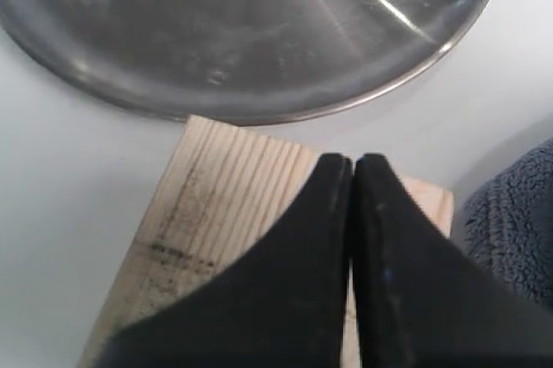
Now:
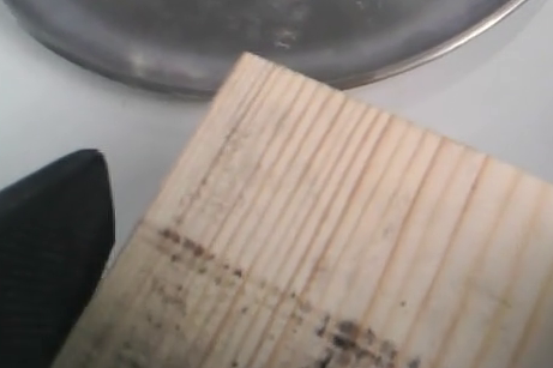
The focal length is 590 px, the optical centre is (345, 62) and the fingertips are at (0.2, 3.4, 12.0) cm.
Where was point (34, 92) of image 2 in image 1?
[3, 87]
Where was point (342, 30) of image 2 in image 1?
[263, 79]
